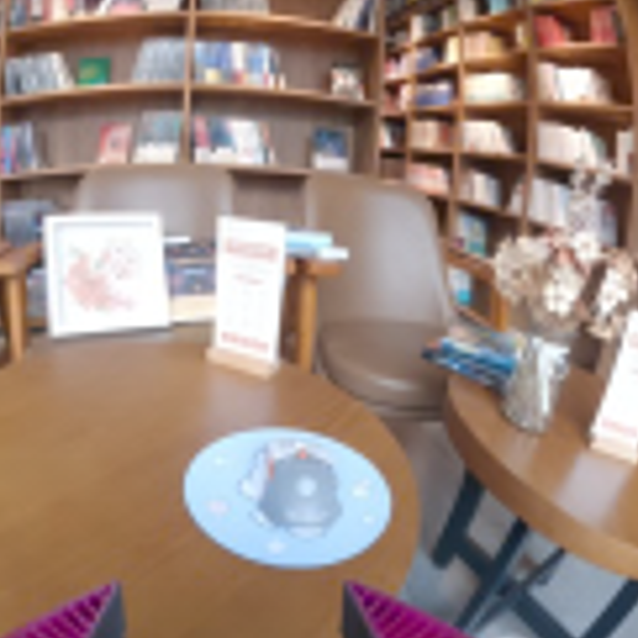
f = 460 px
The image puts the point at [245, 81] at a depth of 1.84 metres.
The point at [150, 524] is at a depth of 0.35 metres.
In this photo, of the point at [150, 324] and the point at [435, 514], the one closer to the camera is the point at [150, 324].
